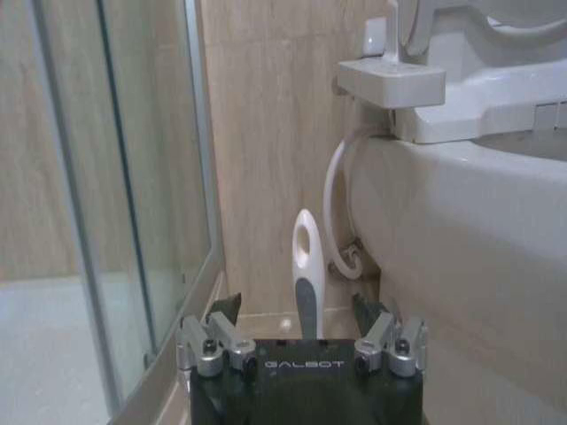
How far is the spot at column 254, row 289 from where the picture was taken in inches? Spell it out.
Thirty inches.
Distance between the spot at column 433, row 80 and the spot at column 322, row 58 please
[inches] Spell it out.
Nineteen inches.
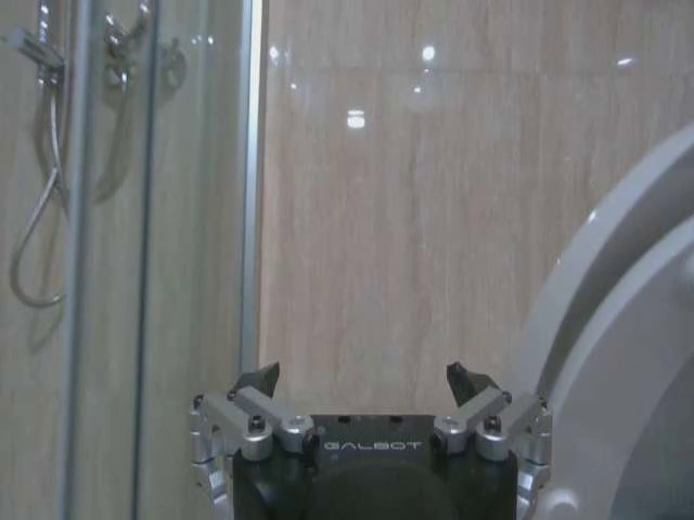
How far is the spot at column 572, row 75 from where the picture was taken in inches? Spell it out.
Thirty-one inches.
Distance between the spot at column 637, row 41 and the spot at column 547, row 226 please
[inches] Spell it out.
Fifteen inches.
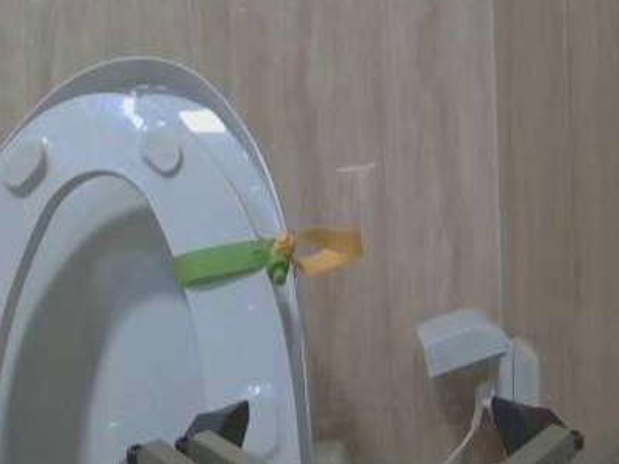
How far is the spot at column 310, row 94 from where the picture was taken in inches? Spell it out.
Thirty inches.
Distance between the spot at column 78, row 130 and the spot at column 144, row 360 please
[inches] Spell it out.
Seven inches.
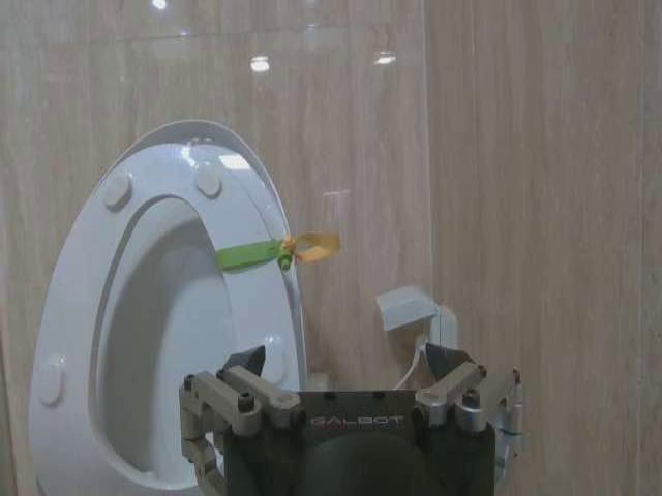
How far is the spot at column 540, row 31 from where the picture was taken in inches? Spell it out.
Seventeen inches.
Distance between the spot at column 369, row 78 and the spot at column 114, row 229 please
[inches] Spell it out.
Twenty-two inches.
